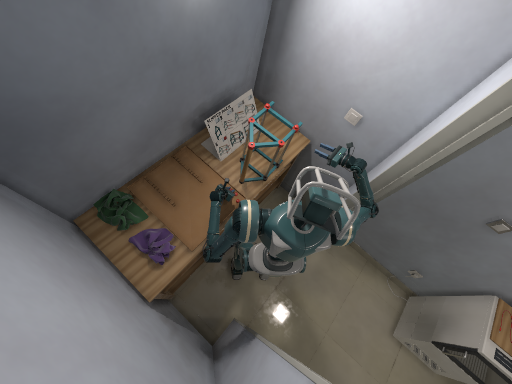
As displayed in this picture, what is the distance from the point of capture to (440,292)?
6.348 ft

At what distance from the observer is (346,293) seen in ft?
7.046

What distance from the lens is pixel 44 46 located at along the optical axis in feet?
2.158

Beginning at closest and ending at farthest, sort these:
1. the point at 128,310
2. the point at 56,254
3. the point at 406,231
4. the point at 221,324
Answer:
the point at 56,254
the point at 128,310
the point at 406,231
the point at 221,324

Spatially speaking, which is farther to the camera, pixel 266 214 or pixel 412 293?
pixel 412 293

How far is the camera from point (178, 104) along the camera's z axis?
1.262m

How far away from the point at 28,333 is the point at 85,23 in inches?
32.25

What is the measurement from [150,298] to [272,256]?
640 mm

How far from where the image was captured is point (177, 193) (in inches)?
54.78

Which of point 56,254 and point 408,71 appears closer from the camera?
point 56,254

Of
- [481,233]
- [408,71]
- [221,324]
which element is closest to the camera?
[408,71]

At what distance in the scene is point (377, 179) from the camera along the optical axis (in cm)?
127.5

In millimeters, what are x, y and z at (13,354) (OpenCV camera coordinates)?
(-321, 215, 305)

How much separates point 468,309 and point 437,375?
32.85 inches

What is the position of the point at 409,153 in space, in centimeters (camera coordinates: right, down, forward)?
(70.7, -17.7, 106.2)

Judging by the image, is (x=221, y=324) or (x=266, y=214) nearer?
(x=266, y=214)

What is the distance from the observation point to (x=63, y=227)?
103.5 centimetres

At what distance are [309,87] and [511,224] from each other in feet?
4.418

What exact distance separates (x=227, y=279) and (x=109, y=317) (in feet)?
4.683

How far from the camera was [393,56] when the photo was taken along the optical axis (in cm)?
108.6

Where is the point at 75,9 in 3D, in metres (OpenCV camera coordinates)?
(-0.514, -0.519, 0.656)

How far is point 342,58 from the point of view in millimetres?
1241

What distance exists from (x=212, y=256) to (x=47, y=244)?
24.00 inches
